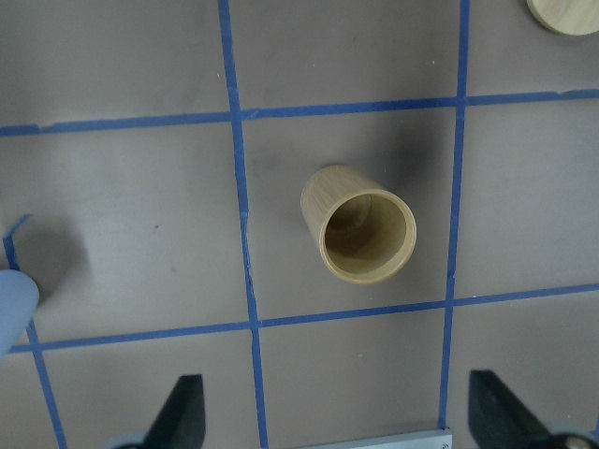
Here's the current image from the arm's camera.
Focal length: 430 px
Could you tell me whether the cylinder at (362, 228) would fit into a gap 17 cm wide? Yes
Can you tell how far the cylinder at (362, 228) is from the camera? 46.6 cm, roughly.
